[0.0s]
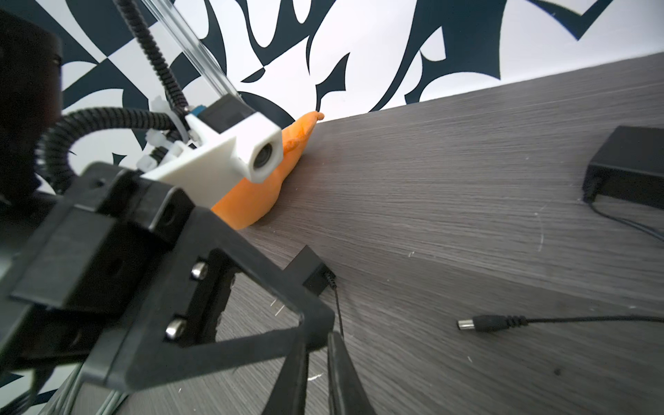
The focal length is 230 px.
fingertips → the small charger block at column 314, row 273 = 11.5cm
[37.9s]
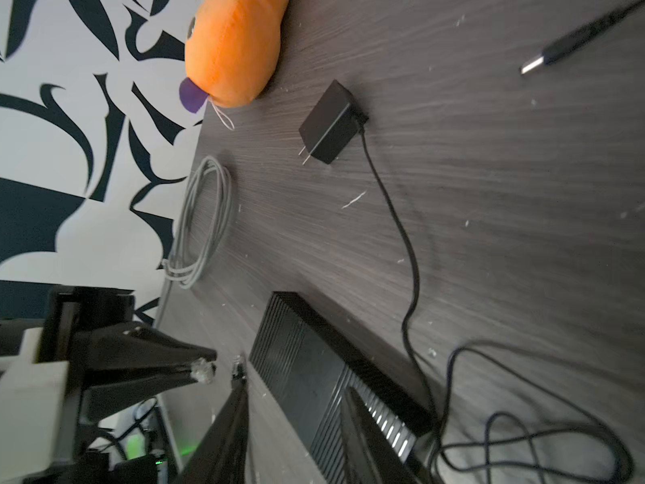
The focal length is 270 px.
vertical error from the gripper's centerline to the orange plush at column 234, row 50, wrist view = 12.9cm up
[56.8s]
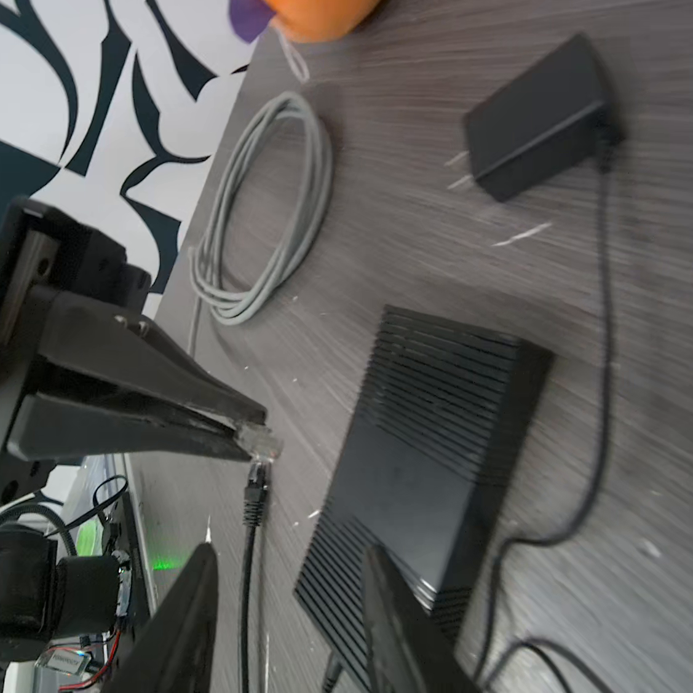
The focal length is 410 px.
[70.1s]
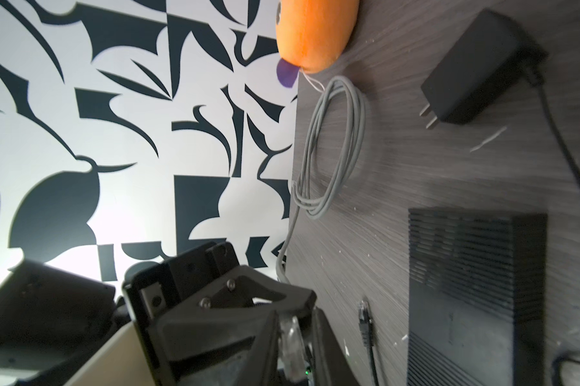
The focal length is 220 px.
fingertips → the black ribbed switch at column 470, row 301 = 10.8cm
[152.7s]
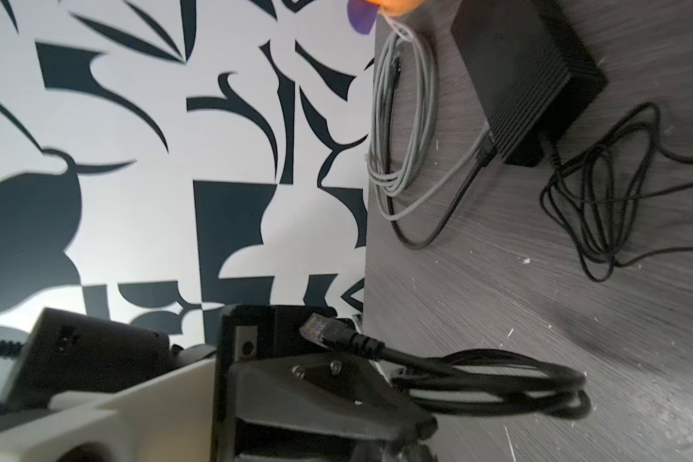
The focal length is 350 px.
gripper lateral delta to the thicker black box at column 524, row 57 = 8.6cm to the right
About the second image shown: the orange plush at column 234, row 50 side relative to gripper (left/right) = left
